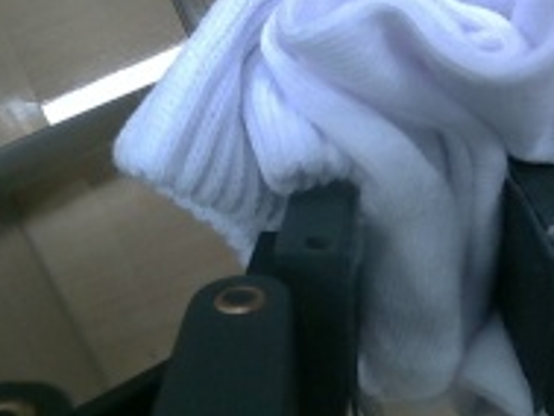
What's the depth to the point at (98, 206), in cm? Approximately 15.4cm
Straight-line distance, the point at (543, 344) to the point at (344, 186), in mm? Approximately 34mm
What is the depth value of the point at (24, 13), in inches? Approximately 5.9in
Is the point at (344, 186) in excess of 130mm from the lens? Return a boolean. False
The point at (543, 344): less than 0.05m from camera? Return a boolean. False
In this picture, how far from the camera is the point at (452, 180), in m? Approximately 0.091m
